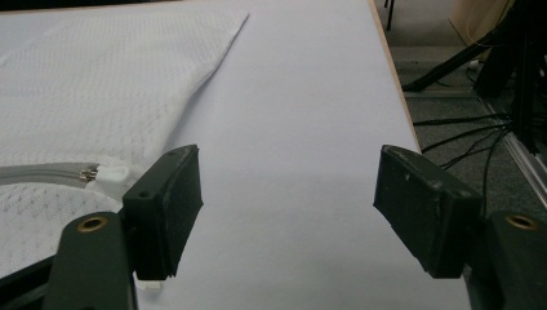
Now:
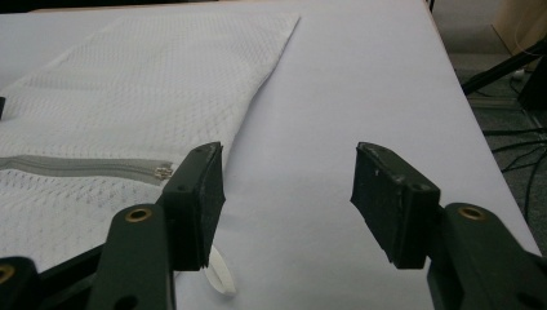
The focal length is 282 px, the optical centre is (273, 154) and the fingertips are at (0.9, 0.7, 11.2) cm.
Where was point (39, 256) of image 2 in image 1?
out of view
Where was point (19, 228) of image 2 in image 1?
out of view
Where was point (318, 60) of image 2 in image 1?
[262, 56]
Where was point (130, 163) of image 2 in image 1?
[55, 167]
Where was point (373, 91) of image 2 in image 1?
[312, 85]
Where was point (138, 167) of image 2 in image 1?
[63, 171]
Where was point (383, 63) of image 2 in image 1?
[324, 58]
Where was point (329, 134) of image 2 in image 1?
[266, 129]
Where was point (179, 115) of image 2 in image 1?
[116, 117]
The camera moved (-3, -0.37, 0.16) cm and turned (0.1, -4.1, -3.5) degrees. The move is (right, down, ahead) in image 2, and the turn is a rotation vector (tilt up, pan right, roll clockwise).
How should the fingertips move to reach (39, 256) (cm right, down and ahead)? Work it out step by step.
Same point in image 1: out of view, so can't triangulate
Estimated depth ≈ 15.8 cm
Right of the camera ≈ -13.3 cm
Down from the camera ≈ 5.8 cm
From the fingertips = (right, down, depth) - fingertips = (-13.3, 5.8, 15.8) - (0.9, 0.7, 11.2) = (-14.2, 5.1, 4.6) cm
Is that point where the fingertips would close? no
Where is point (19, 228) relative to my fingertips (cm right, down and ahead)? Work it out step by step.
Same point in image 1: out of view, so can't triangulate
Estimated depth ≈ 17.3 cm
Right of the camera = (x - centre x) · depth / focal length = (19 - 273) · 17.3 / 282 = -15.6 cm
Down from the camera = (y - centre y) · depth / focal length = (228 - 154) · 17.3 / 282 = 4.5 cm
From the fingertips = (right, down, depth) - fingertips = (-15.6, 4.5, 17.3) - (0.9, 0.7, 11.2) = (-16.5, 3.8, 6.1) cm
Is that point where the fingertips would close? no
